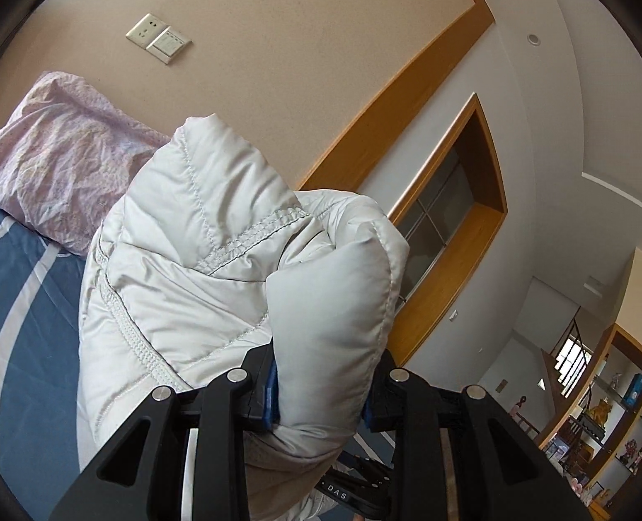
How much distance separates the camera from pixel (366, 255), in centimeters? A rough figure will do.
8 cm
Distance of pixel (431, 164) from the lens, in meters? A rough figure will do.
0.95 m
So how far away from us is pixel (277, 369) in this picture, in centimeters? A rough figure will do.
8 cm
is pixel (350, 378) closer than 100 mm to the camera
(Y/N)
Y
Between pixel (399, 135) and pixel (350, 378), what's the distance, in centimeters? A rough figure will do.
93 cm
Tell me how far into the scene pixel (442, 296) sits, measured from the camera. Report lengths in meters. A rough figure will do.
1.62 m
